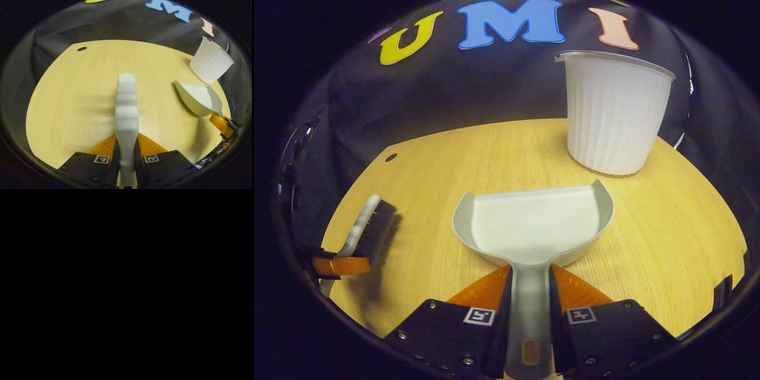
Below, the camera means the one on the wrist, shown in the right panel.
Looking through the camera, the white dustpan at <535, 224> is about 19.9 centimeters away.
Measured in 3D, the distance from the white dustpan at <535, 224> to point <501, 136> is 30.3 centimeters.
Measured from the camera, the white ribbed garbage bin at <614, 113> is 18.2 centimeters away.
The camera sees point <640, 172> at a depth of 26.2 centimeters.
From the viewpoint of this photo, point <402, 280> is 17.1 centimeters away.
